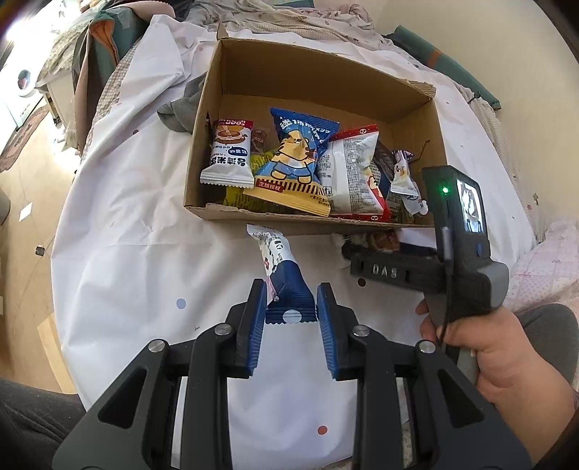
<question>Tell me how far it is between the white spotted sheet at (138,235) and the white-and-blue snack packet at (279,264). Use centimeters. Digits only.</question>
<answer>17.5</answer>
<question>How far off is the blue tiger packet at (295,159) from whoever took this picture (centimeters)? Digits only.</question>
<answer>18.5</answer>
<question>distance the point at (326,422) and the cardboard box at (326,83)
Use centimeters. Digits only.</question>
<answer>38.5</answer>
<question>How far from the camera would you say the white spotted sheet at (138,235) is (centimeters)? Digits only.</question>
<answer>20.2</answer>
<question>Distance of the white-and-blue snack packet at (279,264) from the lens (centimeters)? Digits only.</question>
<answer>13.1</answer>
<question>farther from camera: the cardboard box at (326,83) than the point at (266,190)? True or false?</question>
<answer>true</answer>
